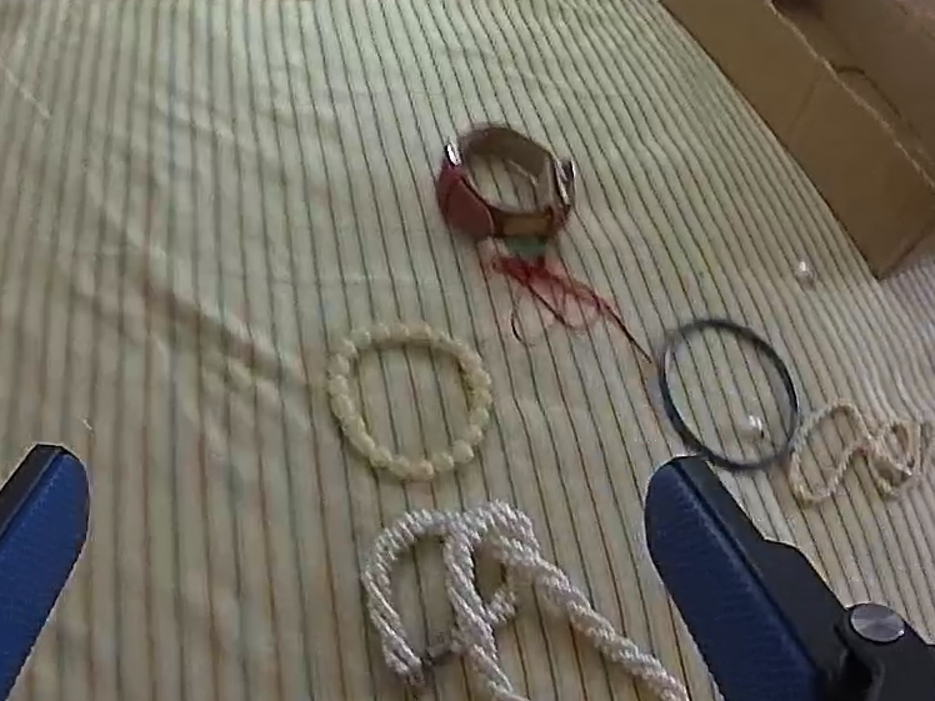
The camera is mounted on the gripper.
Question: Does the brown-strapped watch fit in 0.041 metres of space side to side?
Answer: Nope

